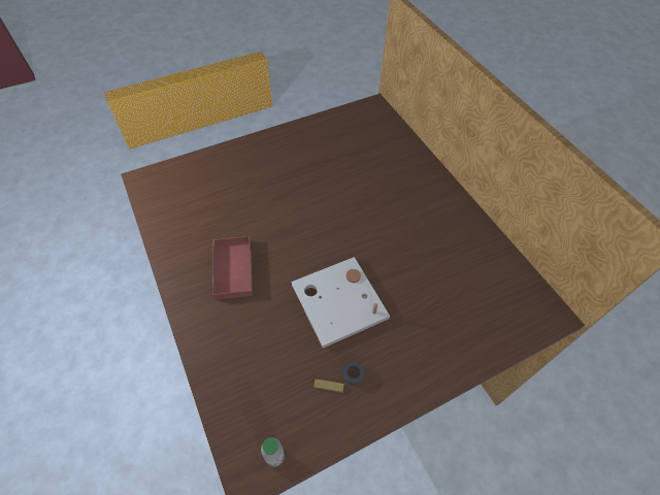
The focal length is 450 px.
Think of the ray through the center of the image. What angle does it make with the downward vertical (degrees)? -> 34
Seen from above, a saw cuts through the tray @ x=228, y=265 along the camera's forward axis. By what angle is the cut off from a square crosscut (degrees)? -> 82
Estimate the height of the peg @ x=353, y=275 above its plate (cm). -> 0.6
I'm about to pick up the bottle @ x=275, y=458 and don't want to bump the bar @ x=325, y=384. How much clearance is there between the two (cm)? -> 15.1
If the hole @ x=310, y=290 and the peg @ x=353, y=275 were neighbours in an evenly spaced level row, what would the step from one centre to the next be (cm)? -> 12.5
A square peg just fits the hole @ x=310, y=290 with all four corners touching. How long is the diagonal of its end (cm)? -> 3.6
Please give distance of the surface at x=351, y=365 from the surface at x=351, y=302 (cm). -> 17.2
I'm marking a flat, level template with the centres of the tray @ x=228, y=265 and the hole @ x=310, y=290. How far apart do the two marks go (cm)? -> 23.3
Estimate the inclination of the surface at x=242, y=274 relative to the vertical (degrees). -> 90
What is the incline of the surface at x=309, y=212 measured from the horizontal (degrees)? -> 0
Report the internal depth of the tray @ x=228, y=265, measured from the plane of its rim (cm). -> 2.7
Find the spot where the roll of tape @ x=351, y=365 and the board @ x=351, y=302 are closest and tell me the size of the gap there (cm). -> 6.7
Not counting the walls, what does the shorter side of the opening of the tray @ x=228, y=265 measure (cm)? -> 9.9
